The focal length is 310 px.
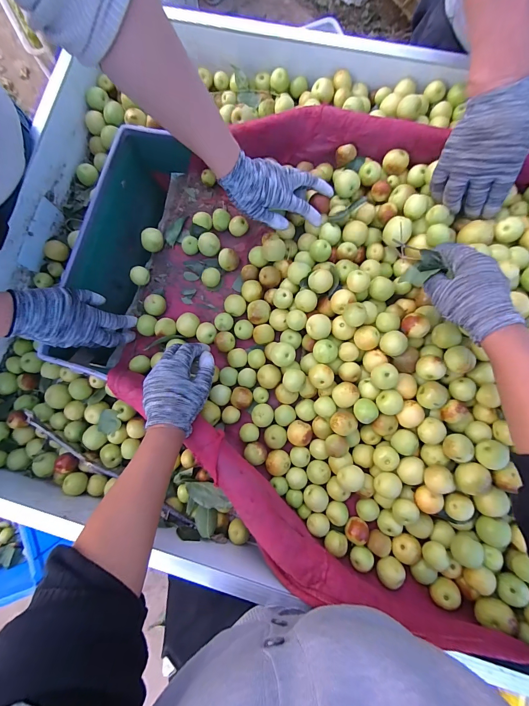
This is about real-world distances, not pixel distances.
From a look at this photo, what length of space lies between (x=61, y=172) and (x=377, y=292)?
56.7 centimetres

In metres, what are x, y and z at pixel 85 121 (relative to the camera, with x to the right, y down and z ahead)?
(-0.314, -0.405, 0.550)

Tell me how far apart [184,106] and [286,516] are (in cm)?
52.2

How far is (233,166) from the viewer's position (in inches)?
16.74

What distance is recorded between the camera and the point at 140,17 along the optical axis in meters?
0.30

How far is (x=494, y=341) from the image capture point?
318 millimetres

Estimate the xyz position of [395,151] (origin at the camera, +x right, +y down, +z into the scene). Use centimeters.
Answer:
(19.9, -30.6, 47.7)

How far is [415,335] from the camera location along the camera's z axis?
428 mm

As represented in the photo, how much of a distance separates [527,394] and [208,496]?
1.338ft

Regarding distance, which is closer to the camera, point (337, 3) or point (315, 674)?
point (315, 674)

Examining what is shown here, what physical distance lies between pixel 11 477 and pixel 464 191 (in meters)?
0.77

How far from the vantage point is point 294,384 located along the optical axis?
454 millimetres

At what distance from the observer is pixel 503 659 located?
1.077 ft

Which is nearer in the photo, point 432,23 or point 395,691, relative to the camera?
point 395,691

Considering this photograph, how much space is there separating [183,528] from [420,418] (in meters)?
0.37

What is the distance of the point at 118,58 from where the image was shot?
12.66 inches

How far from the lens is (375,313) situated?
1.490 ft

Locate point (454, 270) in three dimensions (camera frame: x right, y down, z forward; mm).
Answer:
(212, -92, 350)

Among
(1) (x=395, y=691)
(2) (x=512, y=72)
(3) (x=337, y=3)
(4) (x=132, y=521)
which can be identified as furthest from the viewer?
(3) (x=337, y=3)

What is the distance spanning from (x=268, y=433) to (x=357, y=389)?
14.7cm

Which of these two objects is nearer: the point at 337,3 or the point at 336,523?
the point at 336,523

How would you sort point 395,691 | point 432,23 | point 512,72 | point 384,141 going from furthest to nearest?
point 432,23
point 384,141
point 512,72
point 395,691

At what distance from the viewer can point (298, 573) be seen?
0.37 metres
